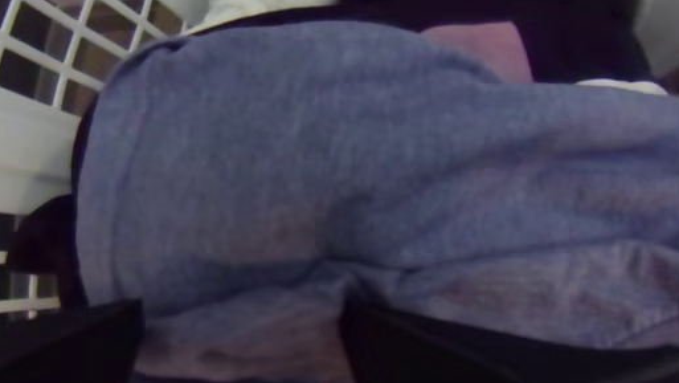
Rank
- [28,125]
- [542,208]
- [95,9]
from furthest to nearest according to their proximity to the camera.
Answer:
[95,9], [28,125], [542,208]

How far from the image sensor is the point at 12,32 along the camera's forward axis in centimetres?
13.6

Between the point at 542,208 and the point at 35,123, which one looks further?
the point at 35,123

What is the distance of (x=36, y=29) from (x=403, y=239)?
0.16m

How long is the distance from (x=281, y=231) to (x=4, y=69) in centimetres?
13.2

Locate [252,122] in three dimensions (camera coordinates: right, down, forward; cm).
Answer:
(-2.1, -1.7, 10.9)

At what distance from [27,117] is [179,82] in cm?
8.9

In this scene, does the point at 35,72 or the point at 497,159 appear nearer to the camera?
the point at 497,159

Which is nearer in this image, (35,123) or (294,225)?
(294,225)

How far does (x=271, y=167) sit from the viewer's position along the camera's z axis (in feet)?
0.34

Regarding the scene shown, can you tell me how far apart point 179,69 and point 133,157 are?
0.03 meters

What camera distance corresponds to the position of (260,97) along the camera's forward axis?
0.361 feet

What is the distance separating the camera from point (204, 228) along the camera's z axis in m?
0.10

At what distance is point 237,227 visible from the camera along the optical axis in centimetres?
10.4

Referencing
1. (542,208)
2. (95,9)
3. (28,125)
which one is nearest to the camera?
(542,208)

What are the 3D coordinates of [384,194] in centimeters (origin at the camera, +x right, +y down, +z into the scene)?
(1.0, 0.1, 10.2)

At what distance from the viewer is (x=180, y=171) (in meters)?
0.11

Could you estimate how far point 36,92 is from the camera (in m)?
0.16

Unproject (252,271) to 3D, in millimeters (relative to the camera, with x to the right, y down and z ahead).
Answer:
(-20, 19, 106)

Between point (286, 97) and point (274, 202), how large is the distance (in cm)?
2.6

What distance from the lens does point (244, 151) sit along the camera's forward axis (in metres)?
0.11

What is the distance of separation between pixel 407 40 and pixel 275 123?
40mm

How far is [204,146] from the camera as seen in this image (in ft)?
0.36
